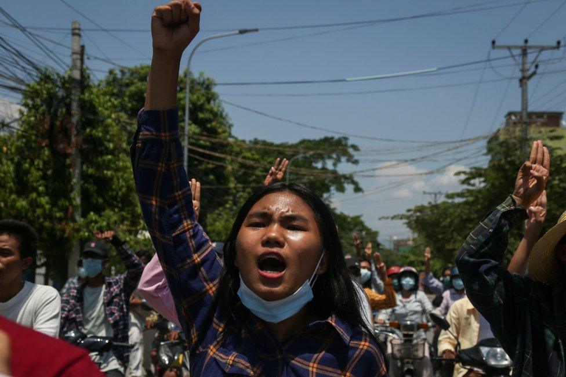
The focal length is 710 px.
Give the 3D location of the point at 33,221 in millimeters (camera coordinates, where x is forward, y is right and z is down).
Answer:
(14016, -4908, 657)

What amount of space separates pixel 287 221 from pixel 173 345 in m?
6.69

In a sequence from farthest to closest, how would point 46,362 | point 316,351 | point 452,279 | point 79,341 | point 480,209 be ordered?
point 480,209 → point 452,279 → point 79,341 → point 316,351 → point 46,362

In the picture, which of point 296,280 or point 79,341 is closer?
point 296,280

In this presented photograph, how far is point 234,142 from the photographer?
102ft

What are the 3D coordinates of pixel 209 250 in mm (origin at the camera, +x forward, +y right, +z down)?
(2602, -268, 228)

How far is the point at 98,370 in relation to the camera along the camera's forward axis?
1115mm

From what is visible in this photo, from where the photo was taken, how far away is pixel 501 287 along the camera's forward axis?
2.92 metres

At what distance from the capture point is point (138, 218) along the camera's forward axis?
15.4 metres

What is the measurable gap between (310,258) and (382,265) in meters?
5.90

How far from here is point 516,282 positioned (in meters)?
2.99

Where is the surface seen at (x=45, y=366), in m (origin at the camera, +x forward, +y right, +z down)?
(1.06, -0.36, 0.27)

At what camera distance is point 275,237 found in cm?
242

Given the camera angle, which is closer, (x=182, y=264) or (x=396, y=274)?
(x=182, y=264)

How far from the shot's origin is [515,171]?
74.9 feet

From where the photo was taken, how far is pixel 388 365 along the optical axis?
253cm

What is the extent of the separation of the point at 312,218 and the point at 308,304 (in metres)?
0.32

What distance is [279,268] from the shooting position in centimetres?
245

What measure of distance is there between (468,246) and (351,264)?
5961mm

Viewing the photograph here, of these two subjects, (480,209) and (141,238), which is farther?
(480,209)

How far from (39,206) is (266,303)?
1242 cm

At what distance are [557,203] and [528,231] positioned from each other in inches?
747

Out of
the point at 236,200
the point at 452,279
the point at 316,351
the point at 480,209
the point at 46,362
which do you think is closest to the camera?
the point at 46,362
